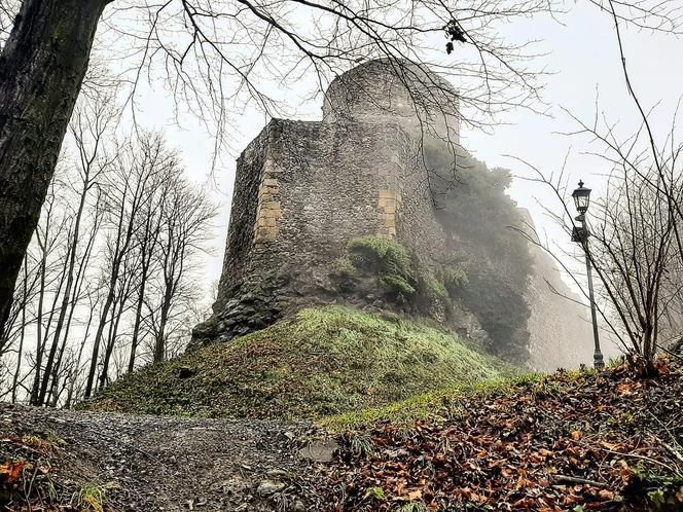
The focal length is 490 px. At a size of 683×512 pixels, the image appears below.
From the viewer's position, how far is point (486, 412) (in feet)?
14.6

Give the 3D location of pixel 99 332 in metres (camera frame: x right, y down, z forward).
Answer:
(-6.51, 2.06, 13.14)

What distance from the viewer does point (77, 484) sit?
9.82ft

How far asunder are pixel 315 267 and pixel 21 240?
10.6 metres

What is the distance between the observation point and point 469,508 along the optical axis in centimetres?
294

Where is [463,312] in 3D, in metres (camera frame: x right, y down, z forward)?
(3.97, 1.83, 15.93)

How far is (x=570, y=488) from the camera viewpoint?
2.82 metres

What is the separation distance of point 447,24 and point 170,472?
4.05 metres

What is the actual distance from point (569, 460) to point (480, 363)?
10.1m

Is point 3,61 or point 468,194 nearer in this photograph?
point 3,61

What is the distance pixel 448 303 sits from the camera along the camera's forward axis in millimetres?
15195

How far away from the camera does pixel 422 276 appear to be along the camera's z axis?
47.3ft

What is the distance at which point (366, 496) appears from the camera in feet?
10.9

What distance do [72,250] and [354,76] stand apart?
10.0 meters

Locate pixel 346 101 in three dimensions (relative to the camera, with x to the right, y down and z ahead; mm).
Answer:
(54, -1800, 5684)

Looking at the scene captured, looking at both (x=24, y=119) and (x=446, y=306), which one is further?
(x=446, y=306)

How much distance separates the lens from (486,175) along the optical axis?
63.4ft

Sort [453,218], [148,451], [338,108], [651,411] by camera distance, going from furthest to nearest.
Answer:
1. [453,218]
2. [338,108]
3. [148,451]
4. [651,411]

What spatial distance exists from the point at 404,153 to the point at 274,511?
12883 mm

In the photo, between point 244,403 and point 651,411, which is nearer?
point 651,411

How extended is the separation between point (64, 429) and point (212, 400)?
14.4 feet

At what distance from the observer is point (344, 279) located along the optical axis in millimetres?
12922

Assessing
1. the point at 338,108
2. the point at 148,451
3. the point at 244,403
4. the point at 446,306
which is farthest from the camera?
the point at 446,306
